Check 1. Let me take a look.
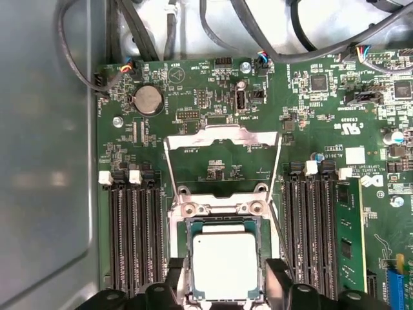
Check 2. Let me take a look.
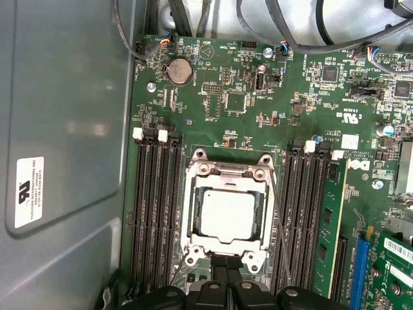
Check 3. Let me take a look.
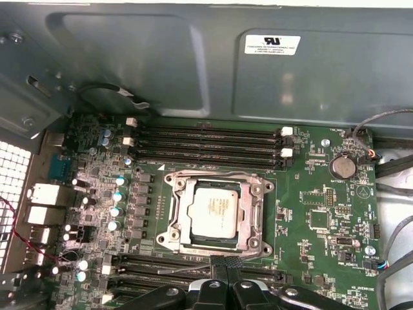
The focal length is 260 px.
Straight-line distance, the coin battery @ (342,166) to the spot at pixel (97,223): 233 millimetres.
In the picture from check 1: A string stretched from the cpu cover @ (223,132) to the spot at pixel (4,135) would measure 121 millimetres.
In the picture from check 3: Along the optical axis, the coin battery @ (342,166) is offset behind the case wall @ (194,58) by 62 millimetres.
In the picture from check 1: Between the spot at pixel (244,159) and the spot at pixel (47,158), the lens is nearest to the spot at pixel (47,158).
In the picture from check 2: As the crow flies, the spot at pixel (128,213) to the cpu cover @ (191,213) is 56 millimetres.
